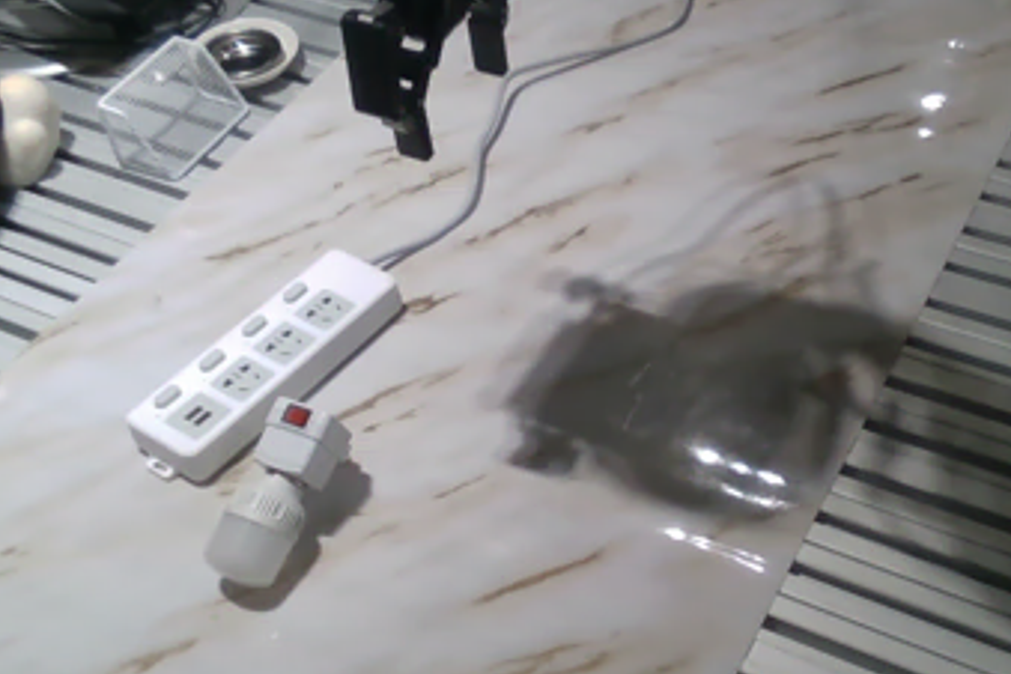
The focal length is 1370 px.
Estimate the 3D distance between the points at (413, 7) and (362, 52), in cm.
3.8
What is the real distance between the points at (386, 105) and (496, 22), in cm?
12.1
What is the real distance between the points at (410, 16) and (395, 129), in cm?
7.2
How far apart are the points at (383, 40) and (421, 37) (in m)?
0.045
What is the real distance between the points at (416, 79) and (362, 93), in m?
0.031
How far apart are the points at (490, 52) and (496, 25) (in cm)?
2.2
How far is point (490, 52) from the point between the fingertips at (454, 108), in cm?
4.5
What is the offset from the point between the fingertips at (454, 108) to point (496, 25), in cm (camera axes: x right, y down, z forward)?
2.6, -5.0, -0.5
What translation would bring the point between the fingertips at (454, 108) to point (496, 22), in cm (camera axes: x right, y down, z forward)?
2.6, -5.2, -0.3
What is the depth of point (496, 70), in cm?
86.4
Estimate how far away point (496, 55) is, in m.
0.855
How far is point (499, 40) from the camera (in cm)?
84.5
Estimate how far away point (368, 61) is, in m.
0.743
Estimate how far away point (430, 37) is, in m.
0.764
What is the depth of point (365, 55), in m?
0.747
